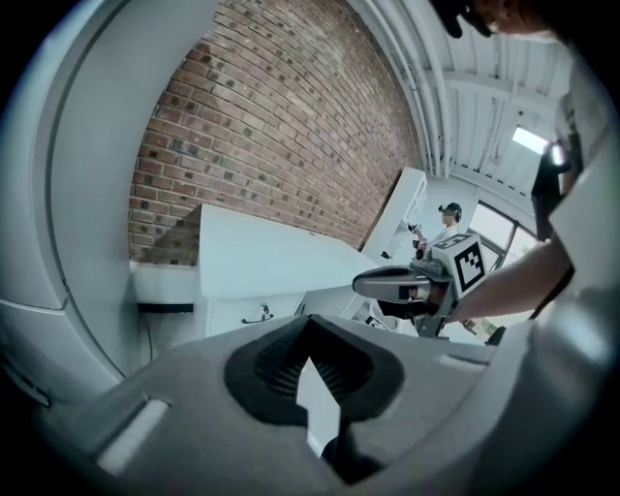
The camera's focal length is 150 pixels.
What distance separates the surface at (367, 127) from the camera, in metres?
~0.980 metres

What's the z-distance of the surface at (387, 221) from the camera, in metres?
~1.681 metres

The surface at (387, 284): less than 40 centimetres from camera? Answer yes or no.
Yes

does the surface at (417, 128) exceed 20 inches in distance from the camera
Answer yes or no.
Yes

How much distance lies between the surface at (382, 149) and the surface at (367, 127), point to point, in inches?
~14.0 inches

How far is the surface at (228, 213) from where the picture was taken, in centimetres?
~66.0 centimetres

